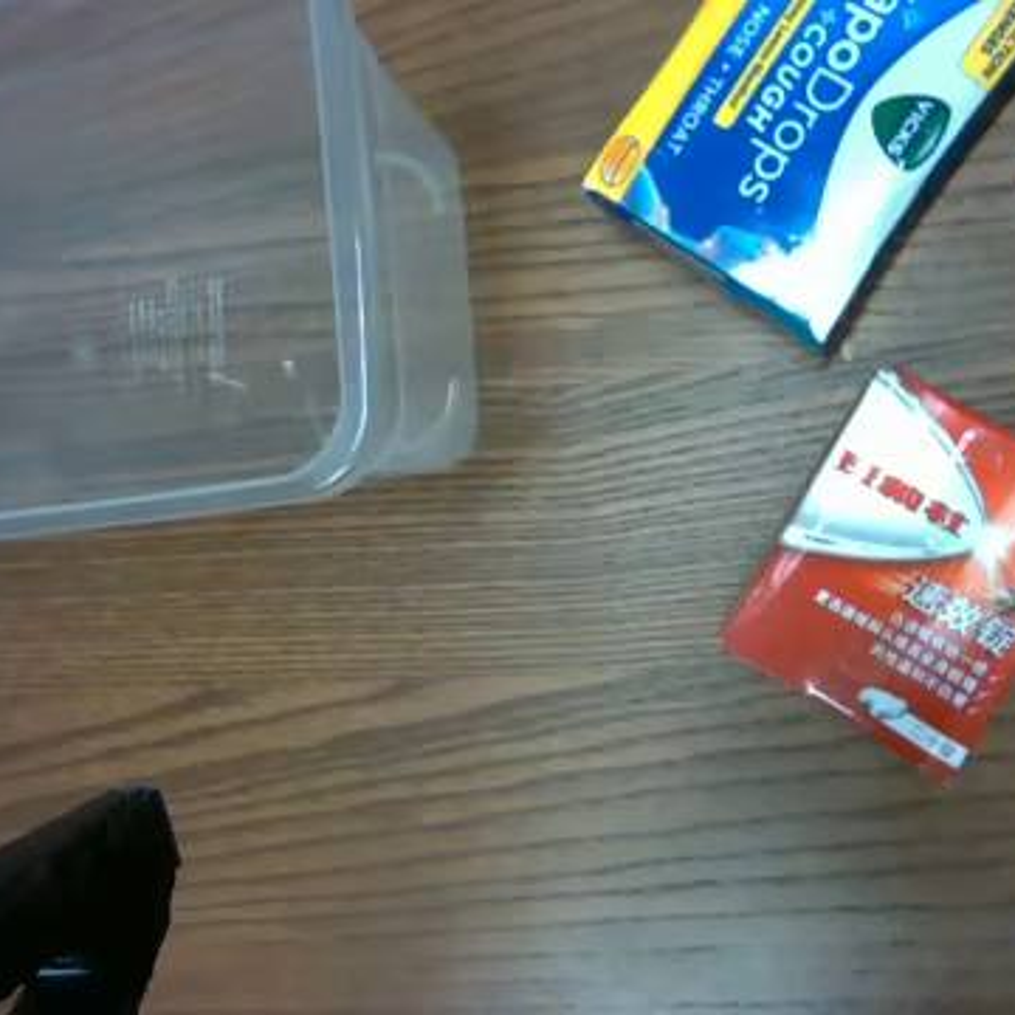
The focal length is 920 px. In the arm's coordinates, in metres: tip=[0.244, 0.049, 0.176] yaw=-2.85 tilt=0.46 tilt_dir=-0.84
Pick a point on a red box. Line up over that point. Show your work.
Red box: pixel (951, 525)
Spot straight below the gripper: (719, 623)
Error right in the image ≈ 0.060 m
Error up in the image ≈ 0.028 m
Image right, in the arm's axes = (cos(yaw), sin(yaw)) = (cos(-2.85), sin(-2.85)) = (-0.958, -0.287)
Image up, in the arm's axes = (-sin(yaw), cos(yaw)) = (0.287, -0.958)
Move = error right × image right + error up × image up = 0.060 × (-0.958, -0.287) + 0.028 × (0.287, -0.958) = (-0.049, -0.044) m
Goal = tip + move = (0.244, 0.049) + (-0.049, -0.044) = (0.195, 0.005) m
Length of the move = √((-0.049)² + (-0.044)²) = 0.066 m
Lined up before the move (within 0.02 m)? 0.066 ≥ 0.02, so no
